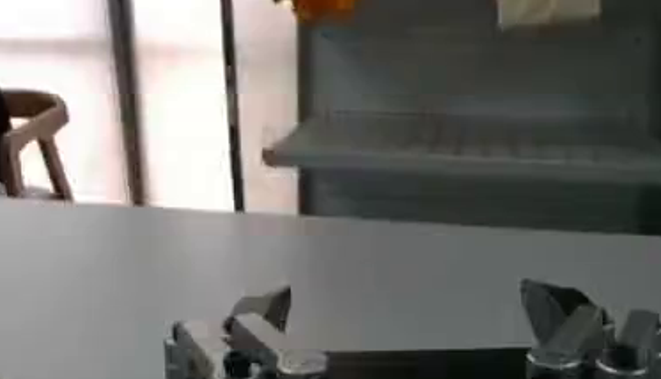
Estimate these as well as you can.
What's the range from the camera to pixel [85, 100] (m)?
around 2.122 metres
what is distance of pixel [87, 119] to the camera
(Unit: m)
around 2.142 metres
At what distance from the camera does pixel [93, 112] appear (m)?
around 2.128 metres
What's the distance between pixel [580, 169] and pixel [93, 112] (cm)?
around 166.9 centimetres
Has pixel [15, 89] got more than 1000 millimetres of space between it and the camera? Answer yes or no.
yes
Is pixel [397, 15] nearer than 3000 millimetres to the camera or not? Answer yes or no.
yes
